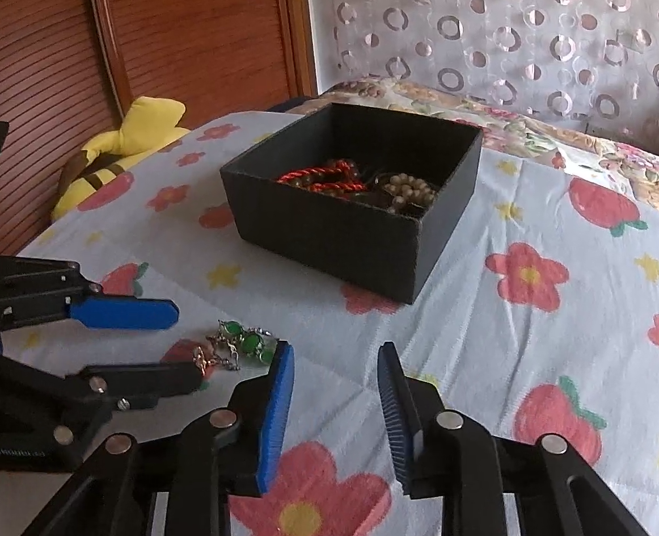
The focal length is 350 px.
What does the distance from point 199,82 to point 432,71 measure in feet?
4.76

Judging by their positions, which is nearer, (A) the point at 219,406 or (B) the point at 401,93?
(A) the point at 219,406

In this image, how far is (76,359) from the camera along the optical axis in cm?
17.3

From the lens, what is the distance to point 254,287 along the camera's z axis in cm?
20.4

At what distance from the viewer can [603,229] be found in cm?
20.9

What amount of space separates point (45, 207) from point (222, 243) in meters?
0.74

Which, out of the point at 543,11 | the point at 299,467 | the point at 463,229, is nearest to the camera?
the point at 299,467

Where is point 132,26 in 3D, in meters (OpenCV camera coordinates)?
(-0.501, -0.608, 0.620)

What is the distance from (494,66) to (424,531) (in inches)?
81.62

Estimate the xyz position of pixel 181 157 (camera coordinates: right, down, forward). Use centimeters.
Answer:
(-17.3, -12.8, 36.8)

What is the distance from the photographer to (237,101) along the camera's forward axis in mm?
1043

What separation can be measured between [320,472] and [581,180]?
0.32 m

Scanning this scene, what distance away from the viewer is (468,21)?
1438 mm

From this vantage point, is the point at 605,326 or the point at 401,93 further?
the point at 401,93

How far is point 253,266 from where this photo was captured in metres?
0.22

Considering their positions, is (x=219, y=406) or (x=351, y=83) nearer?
(x=219, y=406)

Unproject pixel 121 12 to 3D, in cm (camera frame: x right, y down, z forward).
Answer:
(-51.7, -62.7, 57.0)

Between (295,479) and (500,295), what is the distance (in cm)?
14.2

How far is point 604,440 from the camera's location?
0.11 meters

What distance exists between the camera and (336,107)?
264mm

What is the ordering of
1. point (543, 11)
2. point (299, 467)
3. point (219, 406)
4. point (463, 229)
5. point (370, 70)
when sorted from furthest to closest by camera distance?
1. point (370, 70)
2. point (543, 11)
3. point (463, 229)
4. point (219, 406)
5. point (299, 467)

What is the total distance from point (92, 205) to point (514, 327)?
405mm

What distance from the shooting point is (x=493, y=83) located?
1.61 m
